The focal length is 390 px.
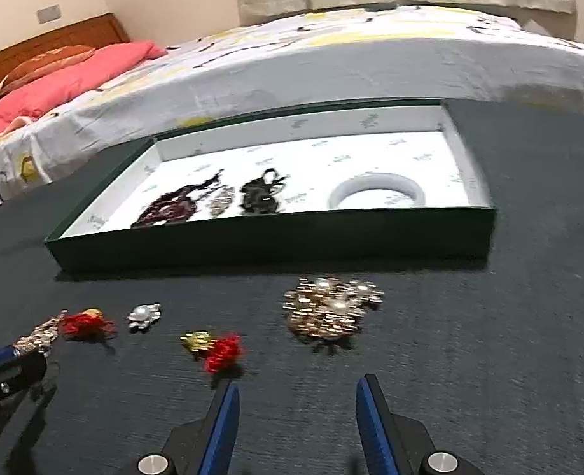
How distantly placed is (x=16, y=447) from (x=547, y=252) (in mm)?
336

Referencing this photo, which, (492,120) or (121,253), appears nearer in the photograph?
(121,253)

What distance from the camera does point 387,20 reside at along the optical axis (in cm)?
94.7

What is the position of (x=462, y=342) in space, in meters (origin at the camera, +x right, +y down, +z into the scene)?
(0.080, 0.047, 0.165)

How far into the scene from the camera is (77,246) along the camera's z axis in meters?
0.267

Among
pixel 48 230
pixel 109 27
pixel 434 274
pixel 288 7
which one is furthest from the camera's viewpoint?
pixel 109 27

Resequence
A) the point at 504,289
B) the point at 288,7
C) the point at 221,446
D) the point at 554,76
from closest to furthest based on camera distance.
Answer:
the point at 221,446 → the point at 504,289 → the point at 554,76 → the point at 288,7

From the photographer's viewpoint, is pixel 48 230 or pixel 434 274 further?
pixel 48 230

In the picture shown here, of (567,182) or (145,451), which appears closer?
(145,451)

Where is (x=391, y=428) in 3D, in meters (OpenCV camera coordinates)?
(0.023, 0.043, 0.079)

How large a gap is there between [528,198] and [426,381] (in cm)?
17.8

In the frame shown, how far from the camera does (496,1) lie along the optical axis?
1.383m

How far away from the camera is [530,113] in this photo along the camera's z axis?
432 millimetres

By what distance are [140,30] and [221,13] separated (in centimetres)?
54.9

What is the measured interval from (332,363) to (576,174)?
0.273m

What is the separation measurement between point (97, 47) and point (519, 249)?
2371 millimetres

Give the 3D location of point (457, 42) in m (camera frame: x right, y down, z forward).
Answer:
(0.238, -0.296, 0.490)

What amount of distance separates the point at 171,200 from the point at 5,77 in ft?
5.275

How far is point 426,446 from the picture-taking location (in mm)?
74

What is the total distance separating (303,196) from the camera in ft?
0.993

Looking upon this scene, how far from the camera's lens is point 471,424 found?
0.430 ft

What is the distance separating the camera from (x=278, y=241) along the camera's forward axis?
0.229 m

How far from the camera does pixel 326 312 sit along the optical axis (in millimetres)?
183
